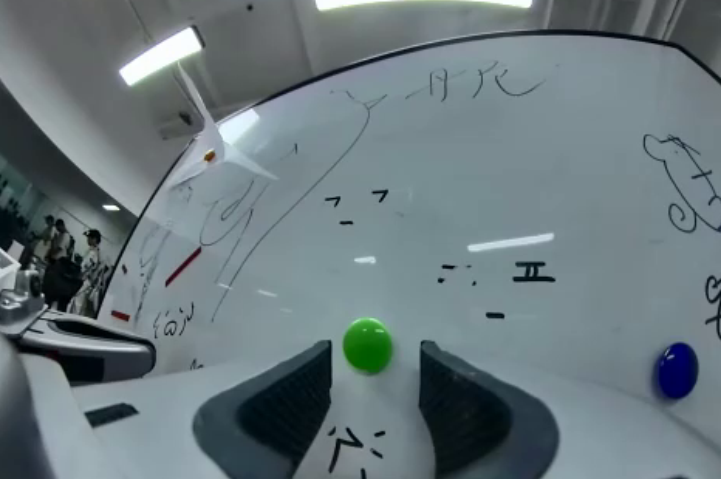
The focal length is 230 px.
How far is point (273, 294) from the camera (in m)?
0.175
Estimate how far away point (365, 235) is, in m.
0.175
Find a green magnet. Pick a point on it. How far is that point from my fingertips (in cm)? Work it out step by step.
Where the fingertips would meet: pixel (365, 334), depth ≈ 10.7 cm
Green magnet: pixel (367, 343), depth ≈ 12.5 cm
Forward = object depth − fingertip depth = 12.5 − 10.7 = 1.8 cm
Right of the fingertips ≈ 0.0 cm
Down from the fingertips ≈ 1.5 cm
Distance = √(forward² + right² + down²) = √(1.8² + 0.0² + 1.5²) = 2.3 cm
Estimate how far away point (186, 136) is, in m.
2.934
